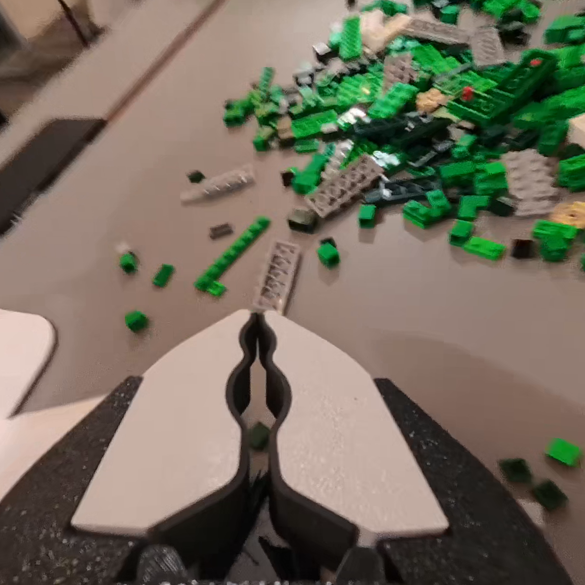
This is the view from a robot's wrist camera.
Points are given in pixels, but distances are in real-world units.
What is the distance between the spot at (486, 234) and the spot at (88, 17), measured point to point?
4165 mm
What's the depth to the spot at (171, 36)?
502 mm
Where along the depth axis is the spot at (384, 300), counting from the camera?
205 mm
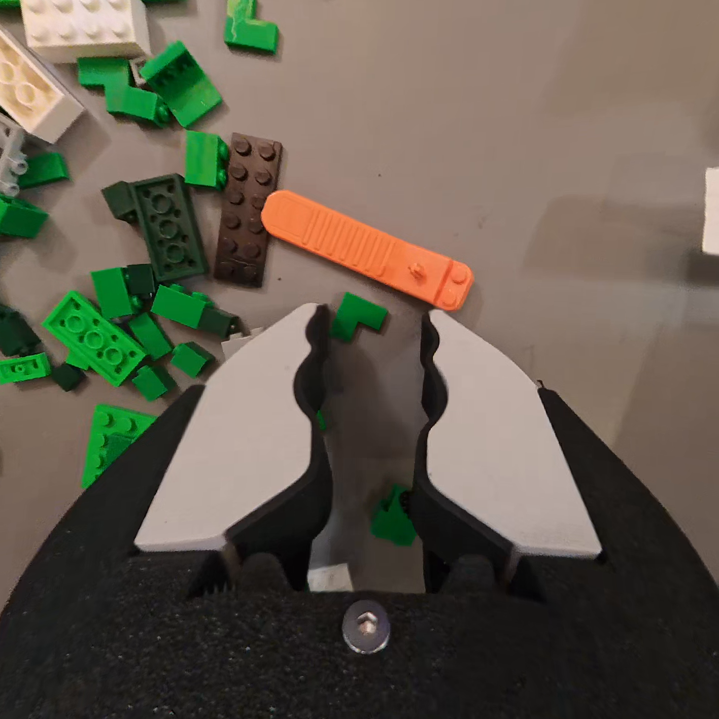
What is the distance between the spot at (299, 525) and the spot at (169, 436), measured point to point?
31 mm
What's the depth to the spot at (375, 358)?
149 mm
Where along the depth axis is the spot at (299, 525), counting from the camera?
73 mm
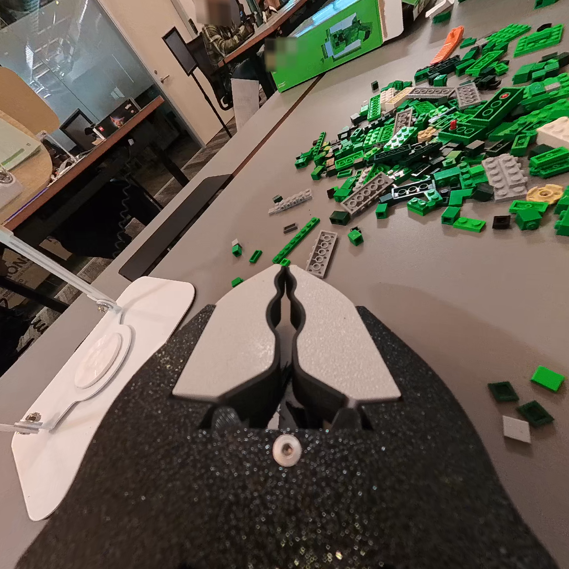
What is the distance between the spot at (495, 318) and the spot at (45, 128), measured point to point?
1732 mm
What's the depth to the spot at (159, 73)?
3212 mm
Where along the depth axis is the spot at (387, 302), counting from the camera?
159 mm
